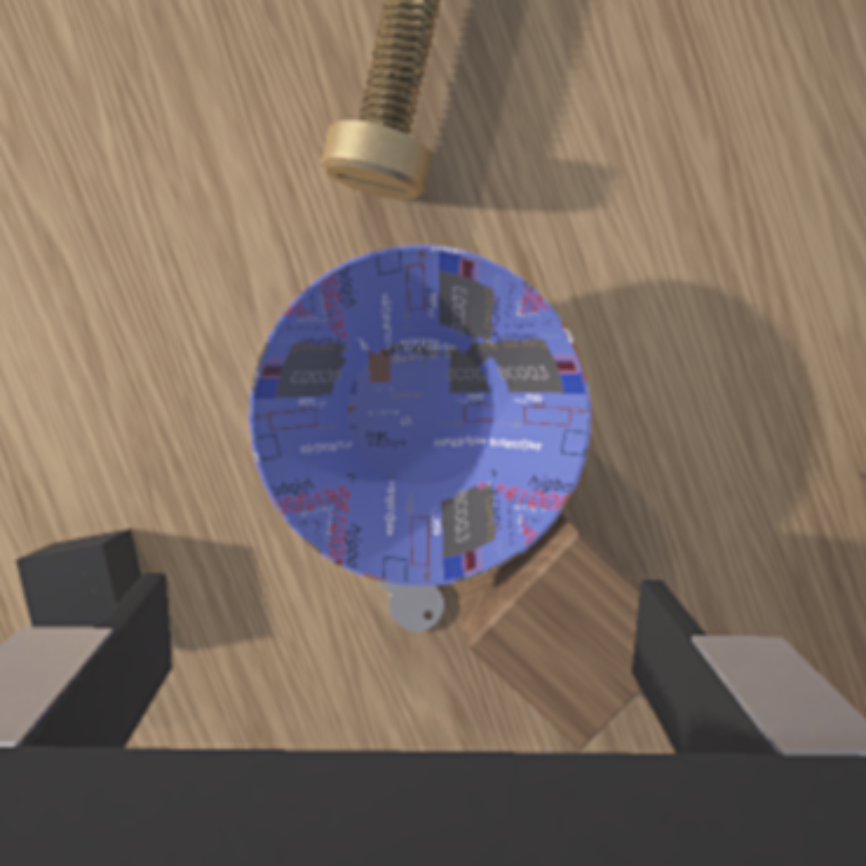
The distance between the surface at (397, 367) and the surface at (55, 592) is 15 cm.
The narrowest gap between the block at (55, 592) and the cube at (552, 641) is 13 cm.
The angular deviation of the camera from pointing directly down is 5 degrees.
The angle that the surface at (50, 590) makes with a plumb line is 90 degrees.
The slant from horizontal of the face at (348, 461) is 52 degrees.
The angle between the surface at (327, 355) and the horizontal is 53 degrees.
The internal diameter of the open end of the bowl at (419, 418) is 11 cm.
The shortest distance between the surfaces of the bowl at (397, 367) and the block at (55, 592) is 7 cm.
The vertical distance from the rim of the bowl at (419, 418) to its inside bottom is 4 cm.
